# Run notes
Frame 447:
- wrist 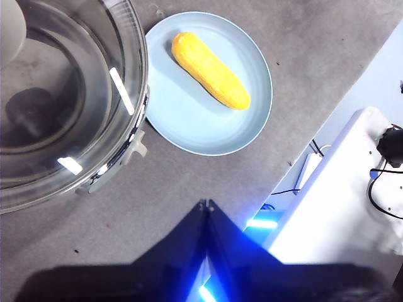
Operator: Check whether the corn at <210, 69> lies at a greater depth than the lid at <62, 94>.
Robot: yes
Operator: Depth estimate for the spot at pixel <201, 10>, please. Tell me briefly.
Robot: Maybe 0.417 meters.
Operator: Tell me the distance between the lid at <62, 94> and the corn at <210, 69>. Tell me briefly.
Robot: approx 0.184 meters
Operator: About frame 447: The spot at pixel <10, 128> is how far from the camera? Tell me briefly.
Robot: Maybe 0.289 meters.
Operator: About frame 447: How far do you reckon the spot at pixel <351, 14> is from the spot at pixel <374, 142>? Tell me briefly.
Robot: Estimated: 0.239 meters.
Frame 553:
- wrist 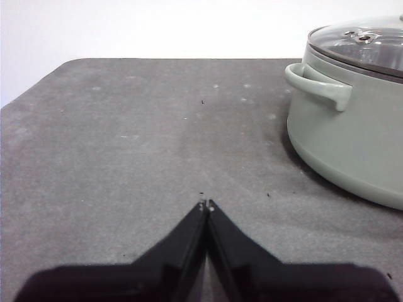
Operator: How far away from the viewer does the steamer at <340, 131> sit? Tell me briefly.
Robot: 0.276 meters or so.
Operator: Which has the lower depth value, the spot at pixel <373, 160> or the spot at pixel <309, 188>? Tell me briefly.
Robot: That would be the spot at pixel <373, 160>.
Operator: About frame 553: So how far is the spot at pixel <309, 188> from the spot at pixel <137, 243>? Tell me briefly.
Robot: Looks like 0.188 meters.
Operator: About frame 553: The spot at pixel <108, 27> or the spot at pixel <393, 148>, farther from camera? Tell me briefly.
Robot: I think the spot at pixel <108, 27>.
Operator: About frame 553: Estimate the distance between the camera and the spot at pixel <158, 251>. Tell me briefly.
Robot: Maybe 0.085 meters.
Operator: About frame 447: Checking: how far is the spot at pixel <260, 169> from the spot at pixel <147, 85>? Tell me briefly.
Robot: Around 0.234 meters.
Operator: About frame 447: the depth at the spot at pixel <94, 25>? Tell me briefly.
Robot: About 0.293 meters.
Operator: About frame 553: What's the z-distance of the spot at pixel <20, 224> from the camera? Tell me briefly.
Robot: Close to 0.269 meters.
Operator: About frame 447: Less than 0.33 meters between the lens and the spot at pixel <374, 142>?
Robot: no
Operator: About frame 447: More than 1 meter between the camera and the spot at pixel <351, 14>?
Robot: no
